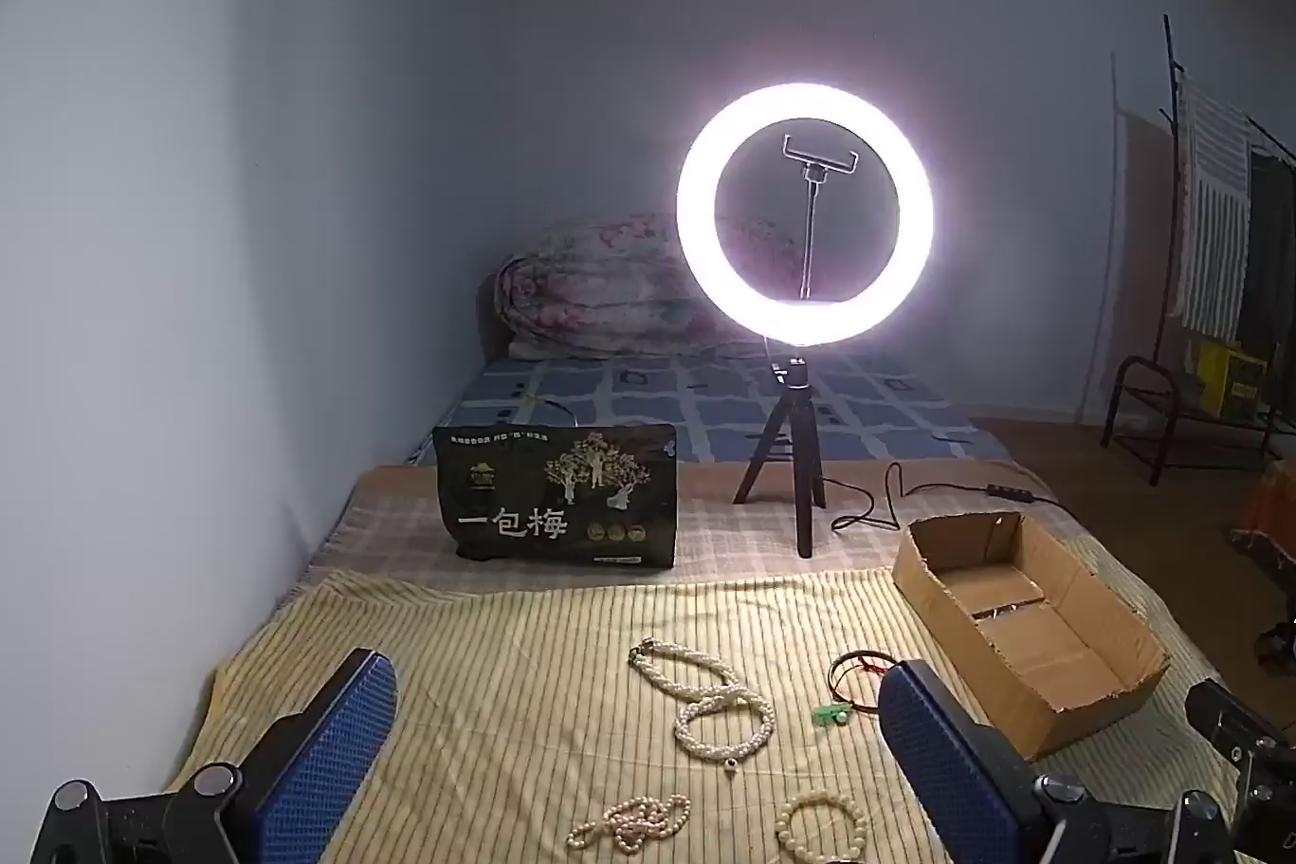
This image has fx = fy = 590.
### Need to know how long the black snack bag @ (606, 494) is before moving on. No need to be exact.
9 inches

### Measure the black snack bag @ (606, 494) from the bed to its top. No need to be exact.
5 inches

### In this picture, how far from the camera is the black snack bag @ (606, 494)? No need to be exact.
22 inches

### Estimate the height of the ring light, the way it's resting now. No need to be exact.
18 inches

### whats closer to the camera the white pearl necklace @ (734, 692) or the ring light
the white pearl necklace

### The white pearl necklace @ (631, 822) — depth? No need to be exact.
13 inches

